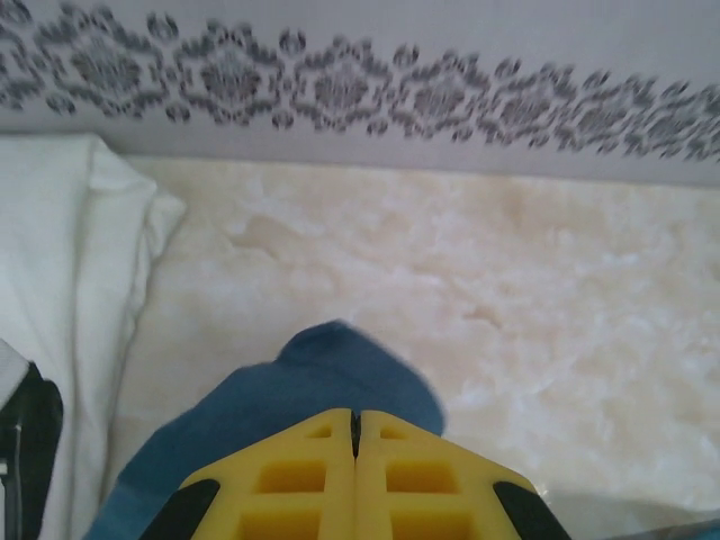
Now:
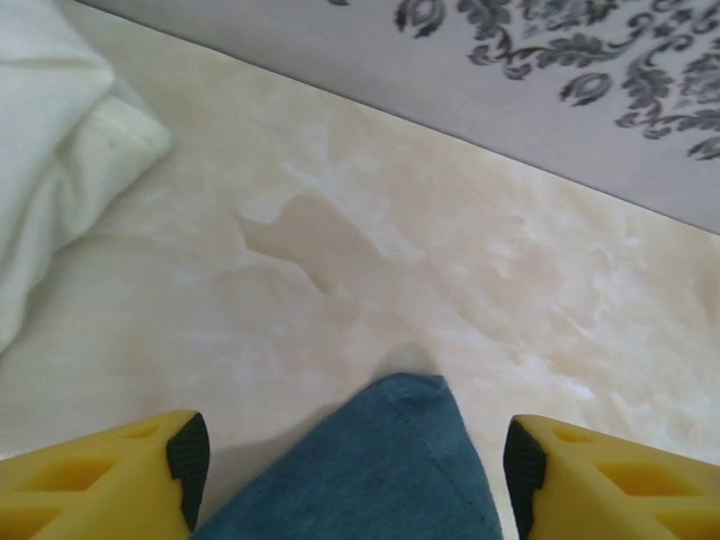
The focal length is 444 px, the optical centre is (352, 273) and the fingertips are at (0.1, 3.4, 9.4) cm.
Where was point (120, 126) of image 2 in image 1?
[165, 205]
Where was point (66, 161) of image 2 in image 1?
[147, 226]
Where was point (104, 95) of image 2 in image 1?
[155, 194]
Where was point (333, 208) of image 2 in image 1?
[271, 218]
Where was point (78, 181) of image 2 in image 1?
[153, 233]
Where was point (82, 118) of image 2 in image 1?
[149, 206]
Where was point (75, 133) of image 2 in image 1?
[148, 213]
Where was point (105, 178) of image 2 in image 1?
[163, 229]
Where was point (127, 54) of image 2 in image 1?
[156, 172]
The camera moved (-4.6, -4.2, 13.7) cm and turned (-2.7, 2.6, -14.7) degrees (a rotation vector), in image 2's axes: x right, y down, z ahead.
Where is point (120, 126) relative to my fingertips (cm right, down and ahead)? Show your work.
Match in image 1: (165, 205)
Lens distortion: small
Without the rotation = (165, 205) rotated by (2.7, -2.6, 14.7) degrees = (166, 133)
Shift in x = 166 - 120 = 46 px
Pixels from centre = 166 - 352 = -186 px
Depth = (focal length * move right - pixels from centre * move ahead) / shift = (444 * (-4.6) - (-186) * 13.7) / 46 = (-2042.4 - (-2548.2)) / 46 = 505.8 / 46 = 11.0 cm
Right of the camera = (x - centre x) * depth / focal length = (120 - 352) * 11.0 / 444 = -5.7 cm
Down from the camera = (y - centre y) * depth / focal length = (126 - 273) * 11.0 / 444 = -3.6 cm
From the fingertips = (right, down, depth) - fingertips = (-5.7, -3.6, 11.0) - (0.1, 3.4, 9.4) = (-5.8, -7.0, 1.6) cm
Would the fingertips close on that exact spot? no
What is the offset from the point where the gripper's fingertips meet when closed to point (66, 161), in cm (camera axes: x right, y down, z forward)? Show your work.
Match in image 1: (147, 226)
Lens distortion: small
Without the rotation = (147, 226) rotated by (2.7, -2.6, 14.7) degrees = (142, 149)
Shift in x = 142 - 66 = 76 px
Pixels from centre = 142 - 352 = -210 px
Depth = (focal length * move right - pixels from centre * move ahead) / shift = (444 * (-4.6) - (-210) * 13.7) / 76 = (-2042.4 - (-2877)) / 76 = 834.6 / 76 = 11.0 cm
Right of the camera = (x - centre x) * depth / focal length = (66 - 352) * 11.0 / 444 = -7.1 cm
Down from the camera = (y - centre y) * depth / focal length = (161 - 273) * 11.0 / 444 = -2.8 cm
From the fingertips = (right, down, depth) - fingertips = (-7.1, -2.8, 11.0) - (0.1, 3.4, 9.4) = (-7.2, -6.2, 1.6) cm
Would the fingertips close on that exact spot? no
